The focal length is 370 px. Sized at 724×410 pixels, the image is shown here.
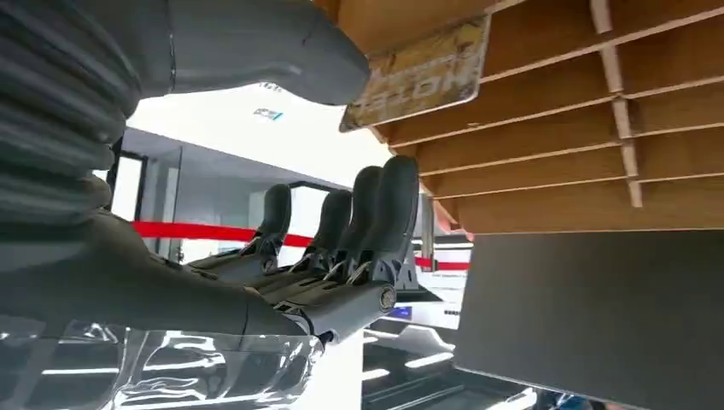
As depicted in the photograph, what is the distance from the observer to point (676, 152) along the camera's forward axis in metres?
0.160

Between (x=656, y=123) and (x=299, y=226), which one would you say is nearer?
(x=656, y=123)

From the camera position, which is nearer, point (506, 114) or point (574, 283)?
point (506, 114)

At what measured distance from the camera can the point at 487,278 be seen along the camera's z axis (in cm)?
30.8

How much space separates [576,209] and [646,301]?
0.088m

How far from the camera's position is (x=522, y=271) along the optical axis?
0.954 feet

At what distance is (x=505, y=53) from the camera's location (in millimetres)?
141

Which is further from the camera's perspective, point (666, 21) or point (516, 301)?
point (516, 301)

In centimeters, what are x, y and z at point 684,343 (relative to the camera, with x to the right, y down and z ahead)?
(18.4, 7.8, 21.0)

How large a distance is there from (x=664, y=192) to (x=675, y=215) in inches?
0.48

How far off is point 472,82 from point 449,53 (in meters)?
0.020

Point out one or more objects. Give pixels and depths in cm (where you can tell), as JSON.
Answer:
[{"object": "rack", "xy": [556, 112]}, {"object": "yellowish card", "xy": [422, 72], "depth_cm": 13.3}]

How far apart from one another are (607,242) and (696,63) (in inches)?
6.55

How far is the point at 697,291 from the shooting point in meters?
0.218

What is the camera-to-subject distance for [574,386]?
0.231 m

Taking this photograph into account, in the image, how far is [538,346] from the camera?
10.09 inches

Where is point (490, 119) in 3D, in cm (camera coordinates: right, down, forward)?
(5.7, -4.0, 16.5)

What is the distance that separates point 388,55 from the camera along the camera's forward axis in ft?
0.494
